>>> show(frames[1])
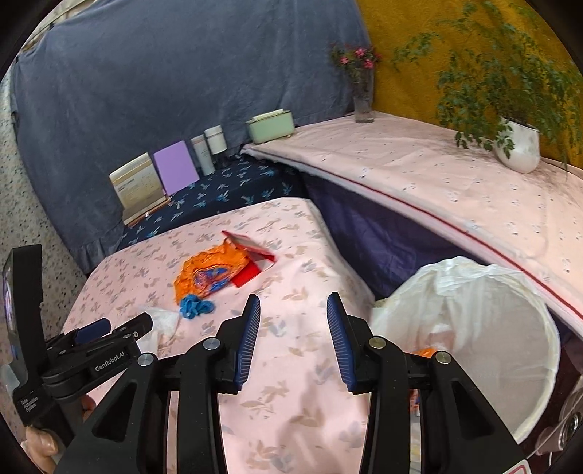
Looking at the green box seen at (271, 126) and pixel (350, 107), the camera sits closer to the green box seen at (271, 126).
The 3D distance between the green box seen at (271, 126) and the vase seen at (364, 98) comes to 487 mm.
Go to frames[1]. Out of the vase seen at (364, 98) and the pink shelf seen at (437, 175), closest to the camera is the pink shelf.
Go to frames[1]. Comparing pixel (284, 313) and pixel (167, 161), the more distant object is pixel (167, 161).
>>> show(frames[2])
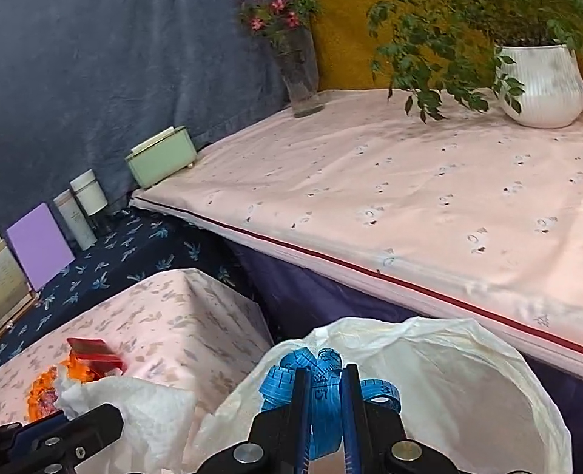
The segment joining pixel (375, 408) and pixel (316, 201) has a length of 400 mm.
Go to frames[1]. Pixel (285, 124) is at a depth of 858 mm.
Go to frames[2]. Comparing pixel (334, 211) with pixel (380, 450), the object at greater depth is pixel (334, 211).
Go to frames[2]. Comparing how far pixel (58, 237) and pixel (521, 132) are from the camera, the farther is pixel (58, 237).
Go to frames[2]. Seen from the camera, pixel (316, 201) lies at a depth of 480 mm.
